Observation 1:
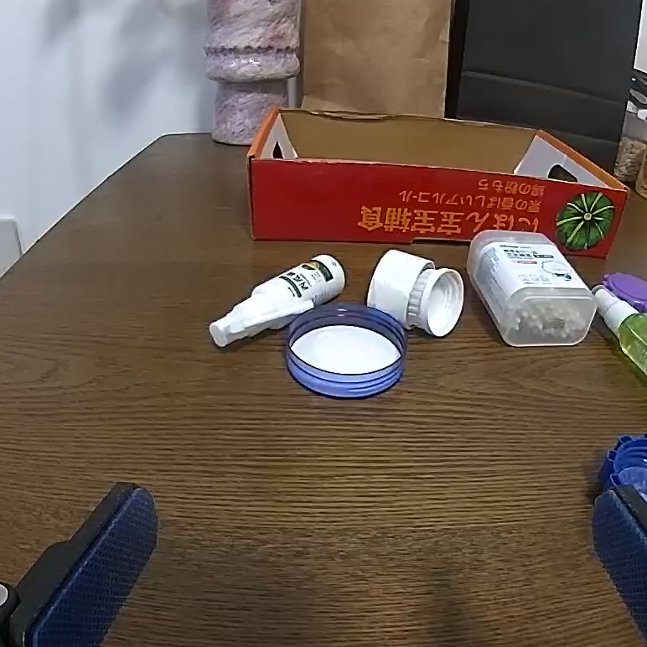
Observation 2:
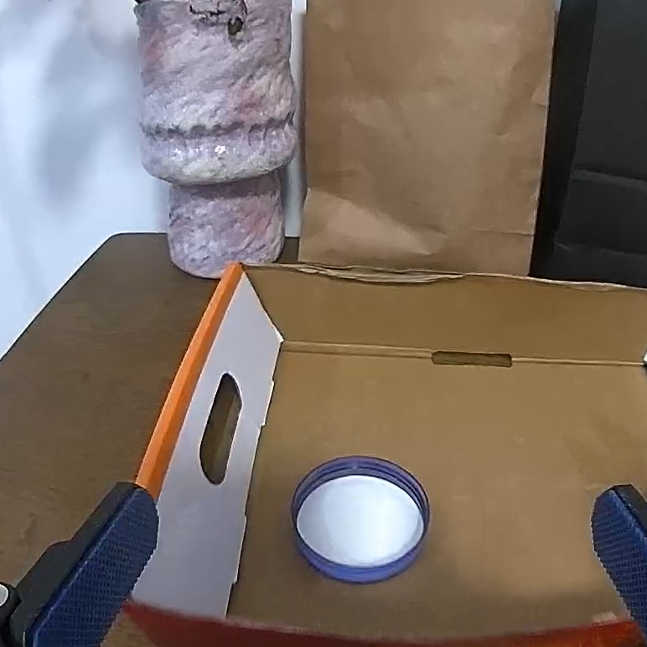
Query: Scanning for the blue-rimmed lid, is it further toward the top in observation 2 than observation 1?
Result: No.
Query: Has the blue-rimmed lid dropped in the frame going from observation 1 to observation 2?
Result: Yes.
